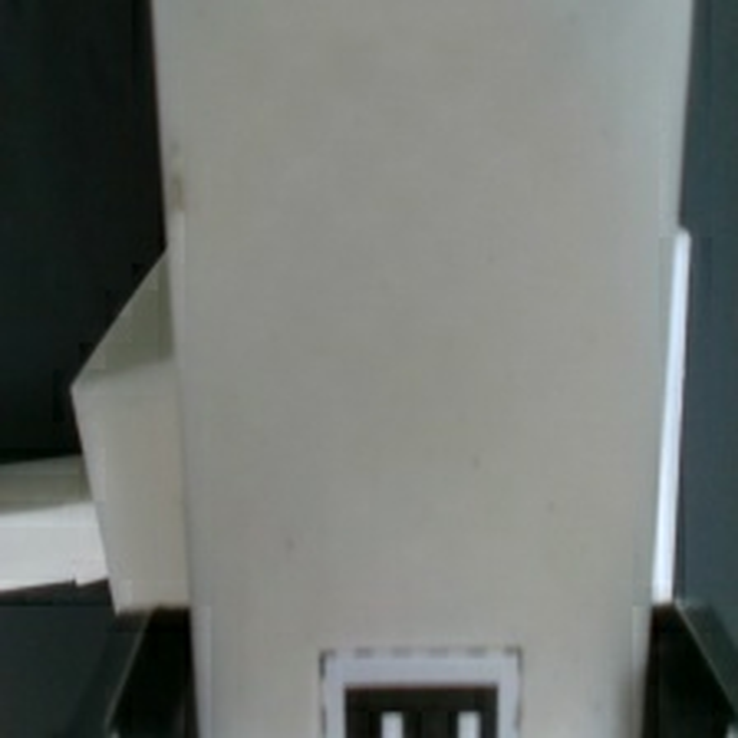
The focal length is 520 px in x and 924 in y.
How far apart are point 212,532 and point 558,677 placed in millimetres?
48

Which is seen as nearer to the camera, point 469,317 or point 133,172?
point 469,317

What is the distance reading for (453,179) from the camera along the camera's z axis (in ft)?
0.202

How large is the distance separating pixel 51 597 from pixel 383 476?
0.251m

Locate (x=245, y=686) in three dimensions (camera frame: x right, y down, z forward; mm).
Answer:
(-17, 25, 71)

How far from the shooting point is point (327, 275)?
6.3 cm

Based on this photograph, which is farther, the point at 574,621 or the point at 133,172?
the point at 133,172

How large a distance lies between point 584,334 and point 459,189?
0.019 metres

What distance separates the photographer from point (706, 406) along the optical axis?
0.257 meters

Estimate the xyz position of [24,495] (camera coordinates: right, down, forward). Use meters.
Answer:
(-0.151, 0.032, 0.225)

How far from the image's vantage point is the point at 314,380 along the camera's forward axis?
6.5 cm

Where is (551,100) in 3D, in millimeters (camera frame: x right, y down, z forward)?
(21, -17, 60)

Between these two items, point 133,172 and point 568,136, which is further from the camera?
point 133,172

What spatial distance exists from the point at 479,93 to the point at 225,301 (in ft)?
0.109

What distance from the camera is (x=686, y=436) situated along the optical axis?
0.851 feet

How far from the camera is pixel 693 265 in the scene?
0.796 ft

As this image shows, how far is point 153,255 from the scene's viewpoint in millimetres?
227

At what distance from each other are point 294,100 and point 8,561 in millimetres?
227

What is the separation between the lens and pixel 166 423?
10.7 centimetres

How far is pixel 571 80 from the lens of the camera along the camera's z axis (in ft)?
0.197

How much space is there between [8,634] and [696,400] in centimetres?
34.5
